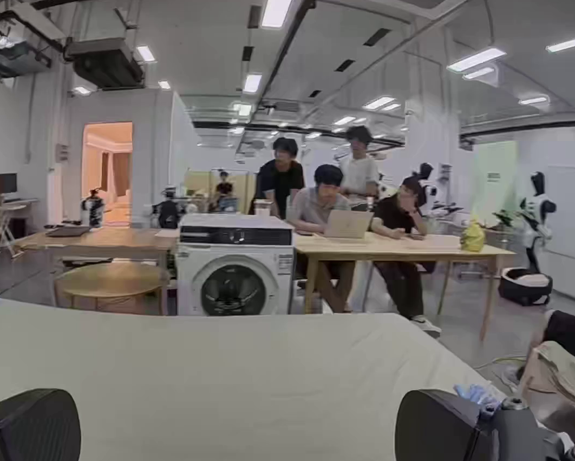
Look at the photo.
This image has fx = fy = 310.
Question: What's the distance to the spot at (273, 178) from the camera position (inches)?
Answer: I'd say 104.5in.

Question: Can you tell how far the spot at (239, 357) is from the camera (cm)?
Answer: Around 81.3cm.

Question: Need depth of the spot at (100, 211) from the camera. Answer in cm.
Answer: It's 327.3cm away.

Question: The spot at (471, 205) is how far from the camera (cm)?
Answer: The depth is 485.2cm.

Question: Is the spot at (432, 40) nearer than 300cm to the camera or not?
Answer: No.

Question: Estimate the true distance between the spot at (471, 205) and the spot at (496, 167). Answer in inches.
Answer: About 33.3in.

